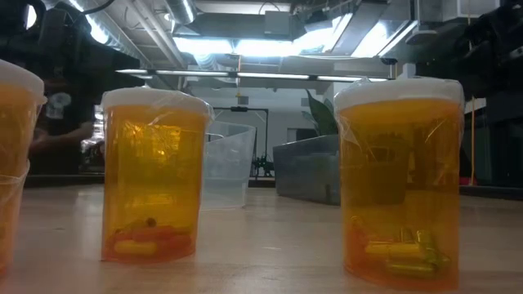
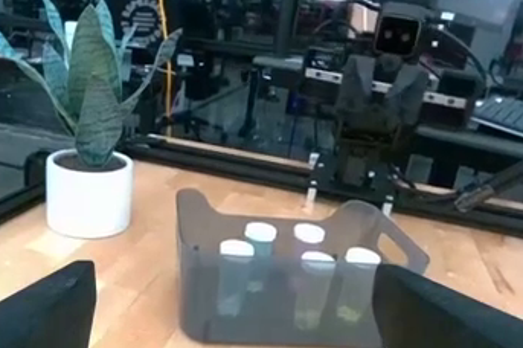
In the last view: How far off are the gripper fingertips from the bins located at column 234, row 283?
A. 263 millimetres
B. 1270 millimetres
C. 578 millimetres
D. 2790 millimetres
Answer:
A
